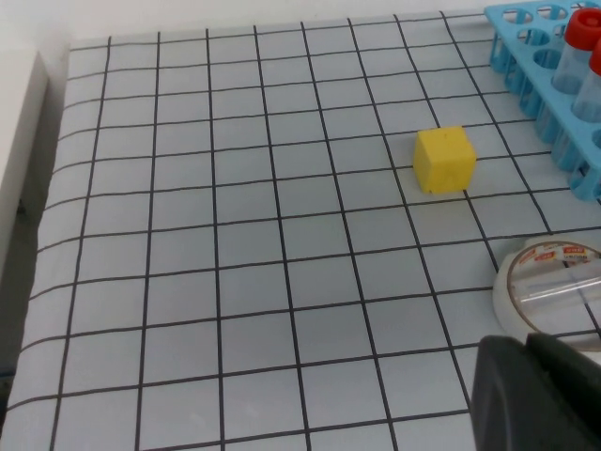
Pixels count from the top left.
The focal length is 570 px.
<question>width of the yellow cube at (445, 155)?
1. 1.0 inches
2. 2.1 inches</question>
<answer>2</answer>
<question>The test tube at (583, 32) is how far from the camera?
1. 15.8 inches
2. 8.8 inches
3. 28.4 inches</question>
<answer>1</answer>
